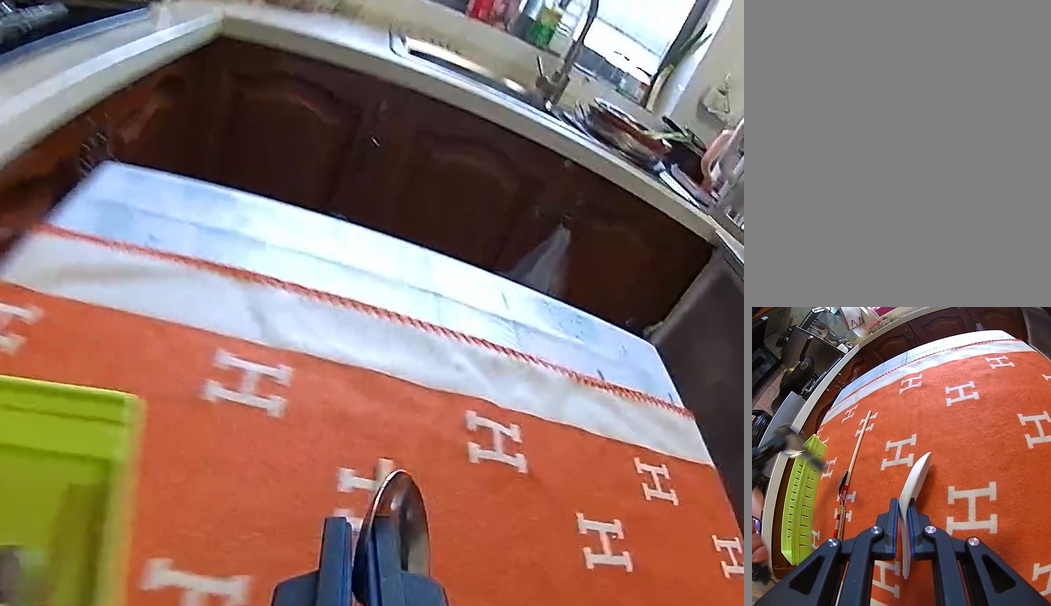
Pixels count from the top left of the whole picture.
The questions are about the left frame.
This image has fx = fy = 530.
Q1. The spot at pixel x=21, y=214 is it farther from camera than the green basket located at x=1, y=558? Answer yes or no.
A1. Yes.

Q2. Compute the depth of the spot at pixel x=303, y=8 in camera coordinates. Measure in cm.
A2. It's roughly 108.2 cm from the lens.

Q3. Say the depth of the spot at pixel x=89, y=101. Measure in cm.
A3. It's 44.5 cm away.

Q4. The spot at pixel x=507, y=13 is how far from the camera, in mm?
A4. 1312 mm or so.

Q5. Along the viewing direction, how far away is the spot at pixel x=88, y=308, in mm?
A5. Close to 320 mm.

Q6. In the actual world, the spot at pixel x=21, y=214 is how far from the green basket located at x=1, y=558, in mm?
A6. It's about 370 mm.

